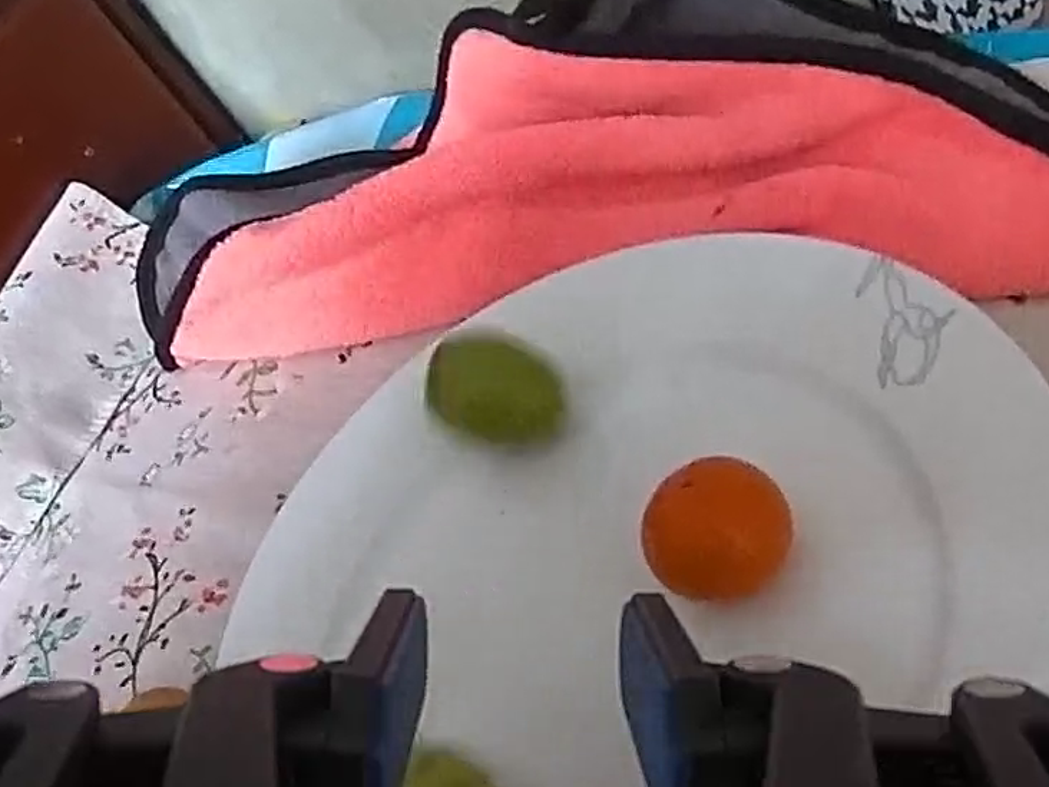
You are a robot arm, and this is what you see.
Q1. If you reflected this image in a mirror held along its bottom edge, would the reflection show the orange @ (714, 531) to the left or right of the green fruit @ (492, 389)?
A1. right

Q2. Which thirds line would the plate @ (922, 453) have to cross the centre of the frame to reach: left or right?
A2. left

